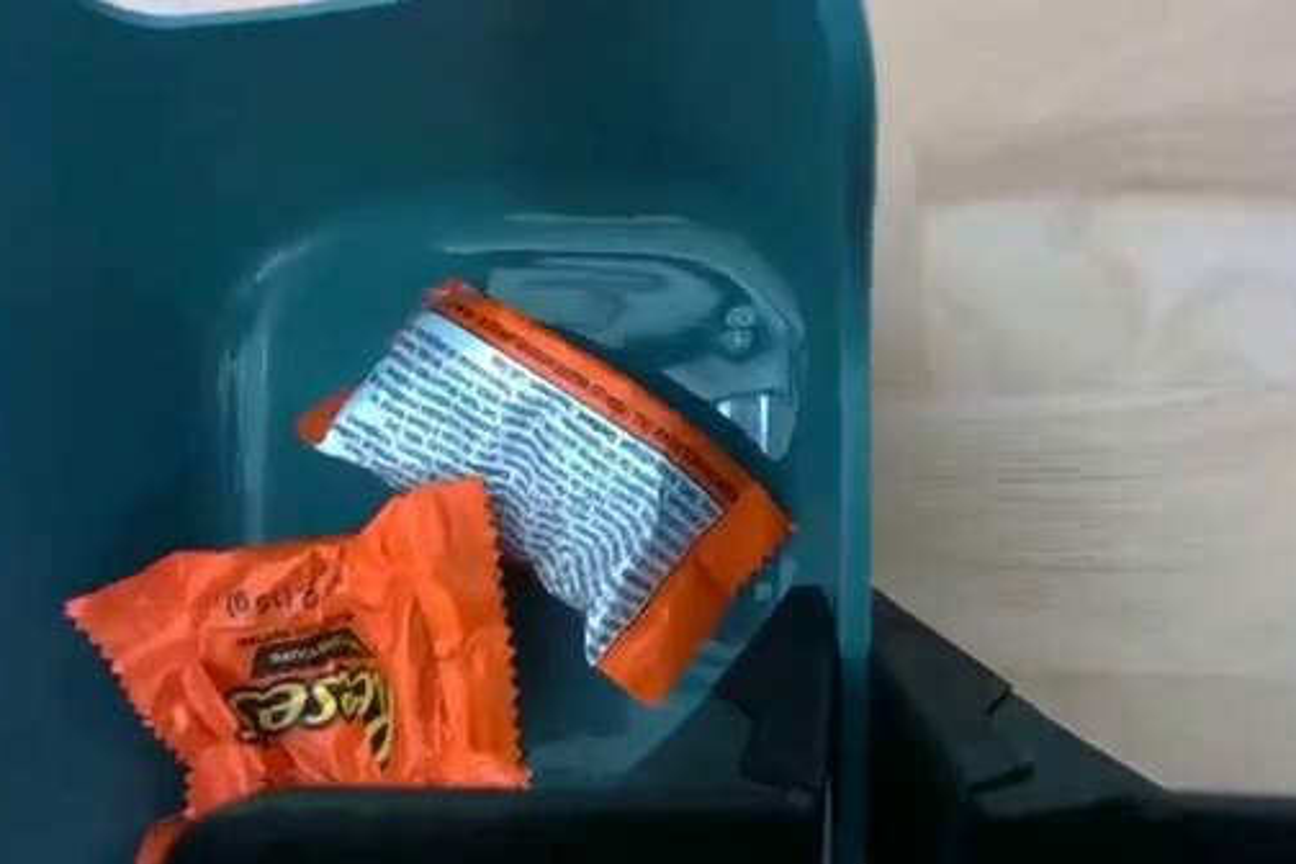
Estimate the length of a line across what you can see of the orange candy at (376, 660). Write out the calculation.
True size ≈ 6.5 cm
Edges: (143, 721), (507, 627)
Size in pixels = √((507 - 143)² + (721 - 627)²) = 376 px
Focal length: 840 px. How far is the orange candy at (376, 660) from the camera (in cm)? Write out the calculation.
Distance = focal length · true size / size in pixels = 840 · 6.5 / 376 = 14.5 cm
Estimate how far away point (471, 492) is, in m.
0.14
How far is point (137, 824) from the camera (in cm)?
15.6
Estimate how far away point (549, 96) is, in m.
0.14
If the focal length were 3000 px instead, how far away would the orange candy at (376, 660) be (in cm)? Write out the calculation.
Distance = focal length · true size / size in pixels = 3000 · 6.5 / 376 = 51.9 cm
